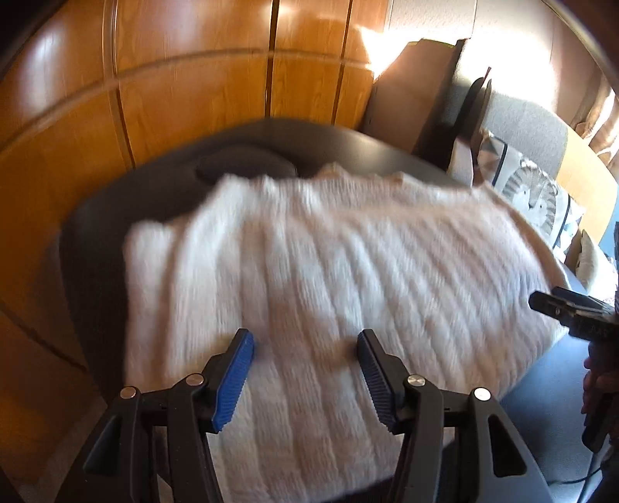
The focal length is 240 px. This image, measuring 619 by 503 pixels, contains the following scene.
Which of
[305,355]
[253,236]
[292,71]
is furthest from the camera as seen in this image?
[292,71]

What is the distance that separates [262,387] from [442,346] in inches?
4.09

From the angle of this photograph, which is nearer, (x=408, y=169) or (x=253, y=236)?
(x=253, y=236)

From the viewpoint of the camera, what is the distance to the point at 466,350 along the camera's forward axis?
11.5cm

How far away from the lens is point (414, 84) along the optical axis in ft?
2.43

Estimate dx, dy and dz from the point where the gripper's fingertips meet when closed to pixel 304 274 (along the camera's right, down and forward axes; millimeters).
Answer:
(0, -31, 13)

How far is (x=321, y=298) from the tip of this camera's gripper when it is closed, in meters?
0.02

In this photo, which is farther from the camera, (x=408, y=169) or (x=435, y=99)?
(x=435, y=99)

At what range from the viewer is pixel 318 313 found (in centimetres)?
12.9

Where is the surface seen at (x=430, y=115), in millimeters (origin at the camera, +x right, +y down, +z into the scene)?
(521, -633, 728)

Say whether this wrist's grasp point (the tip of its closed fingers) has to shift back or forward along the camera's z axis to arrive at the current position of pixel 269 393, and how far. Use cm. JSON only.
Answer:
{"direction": "back", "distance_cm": 2.8}

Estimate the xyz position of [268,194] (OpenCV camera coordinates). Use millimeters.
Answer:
(-31, -64, 195)

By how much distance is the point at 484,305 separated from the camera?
136mm

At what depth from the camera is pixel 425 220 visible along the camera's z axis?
7.44 inches

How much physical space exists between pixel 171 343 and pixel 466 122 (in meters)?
1.04

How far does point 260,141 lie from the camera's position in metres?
0.34

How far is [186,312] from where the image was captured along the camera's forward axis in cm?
12.1

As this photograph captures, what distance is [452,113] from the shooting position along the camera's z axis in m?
0.64

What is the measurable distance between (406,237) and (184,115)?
17.11 inches

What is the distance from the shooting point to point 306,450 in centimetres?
8.6

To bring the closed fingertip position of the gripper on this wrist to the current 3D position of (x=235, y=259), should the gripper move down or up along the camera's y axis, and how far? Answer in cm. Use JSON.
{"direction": "up", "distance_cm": 4.1}

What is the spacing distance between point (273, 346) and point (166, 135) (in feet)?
1.40

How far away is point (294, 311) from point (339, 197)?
11.6 centimetres

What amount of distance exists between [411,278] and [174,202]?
23.8cm

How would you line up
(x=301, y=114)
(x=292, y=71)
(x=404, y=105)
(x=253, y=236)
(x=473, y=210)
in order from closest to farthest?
(x=253, y=236)
(x=473, y=210)
(x=292, y=71)
(x=301, y=114)
(x=404, y=105)

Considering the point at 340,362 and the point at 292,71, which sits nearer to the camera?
the point at 340,362

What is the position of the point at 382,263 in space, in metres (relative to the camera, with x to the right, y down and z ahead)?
(0.052, -0.003, 0.152)
